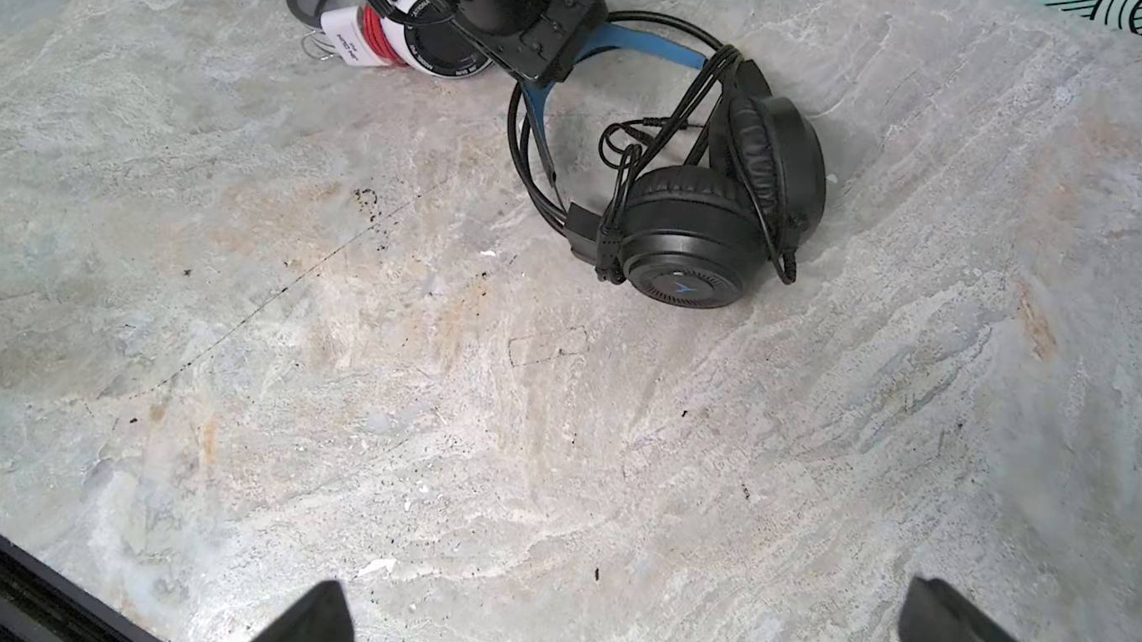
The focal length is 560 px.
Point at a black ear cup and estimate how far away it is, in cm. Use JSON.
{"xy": [689, 226], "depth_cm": 33.7}
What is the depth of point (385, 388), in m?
0.38
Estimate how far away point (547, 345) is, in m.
0.40
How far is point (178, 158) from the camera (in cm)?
45.4
